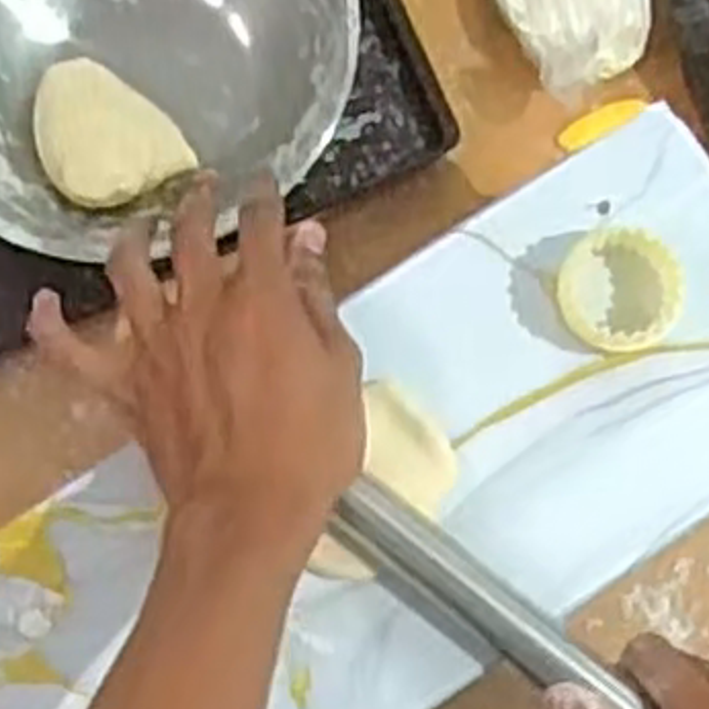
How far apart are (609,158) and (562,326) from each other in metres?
0.077

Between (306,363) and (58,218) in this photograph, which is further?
(58,218)

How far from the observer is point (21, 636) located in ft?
1.869

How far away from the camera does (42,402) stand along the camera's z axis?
0.733 meters

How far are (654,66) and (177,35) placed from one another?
25.1cm

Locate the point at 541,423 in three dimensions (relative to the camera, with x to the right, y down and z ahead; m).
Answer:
(0.078, 0.028, 0.577)

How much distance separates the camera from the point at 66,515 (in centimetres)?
57.4

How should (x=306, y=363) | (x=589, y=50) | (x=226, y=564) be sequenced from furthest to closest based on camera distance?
(x=589, y=50)
(x=306, y=363)
(x=226, y=564)

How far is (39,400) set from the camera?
73.3 cm

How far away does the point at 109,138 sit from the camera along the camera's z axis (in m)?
0.711

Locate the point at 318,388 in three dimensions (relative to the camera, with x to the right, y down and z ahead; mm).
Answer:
(-13, 13, 529)

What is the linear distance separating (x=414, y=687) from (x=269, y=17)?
34.9 centimetres

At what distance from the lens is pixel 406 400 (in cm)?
58.0

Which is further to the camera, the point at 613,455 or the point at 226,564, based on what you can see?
the point at 613,455

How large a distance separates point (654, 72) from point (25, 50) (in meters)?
0.323

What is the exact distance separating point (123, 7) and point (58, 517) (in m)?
0.306

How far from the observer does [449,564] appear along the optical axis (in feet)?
1.824

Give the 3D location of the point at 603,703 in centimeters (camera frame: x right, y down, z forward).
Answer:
(9.6, 13.5, 52.7)

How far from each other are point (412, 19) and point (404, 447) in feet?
0.920

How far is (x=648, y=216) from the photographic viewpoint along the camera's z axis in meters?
0.589

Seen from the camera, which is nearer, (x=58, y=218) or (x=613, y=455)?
(x=613, y=455)

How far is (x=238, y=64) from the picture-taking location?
0.746 meters

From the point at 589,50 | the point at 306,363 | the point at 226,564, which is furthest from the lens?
the point at 589,50
